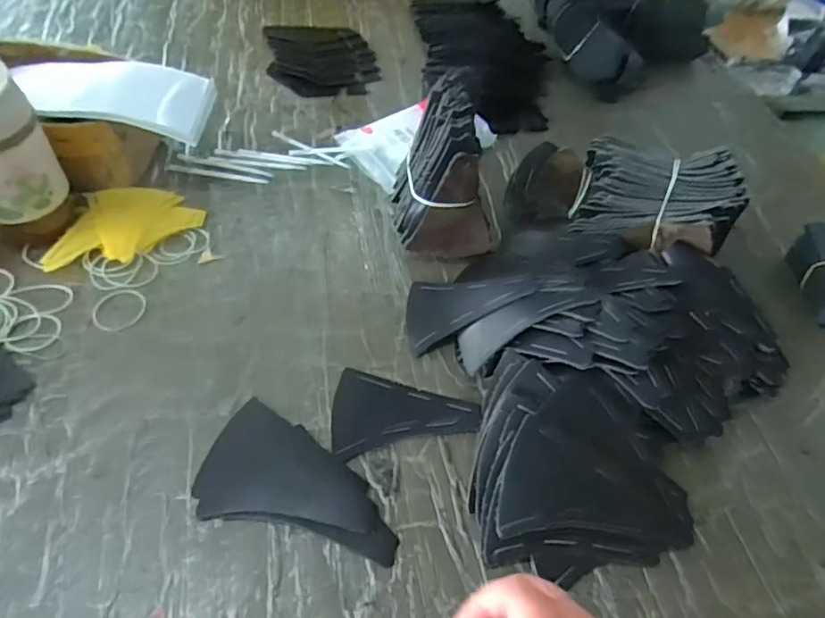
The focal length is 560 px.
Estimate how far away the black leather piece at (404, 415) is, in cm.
45.6
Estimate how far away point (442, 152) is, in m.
0.508
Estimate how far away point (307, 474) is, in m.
0.410
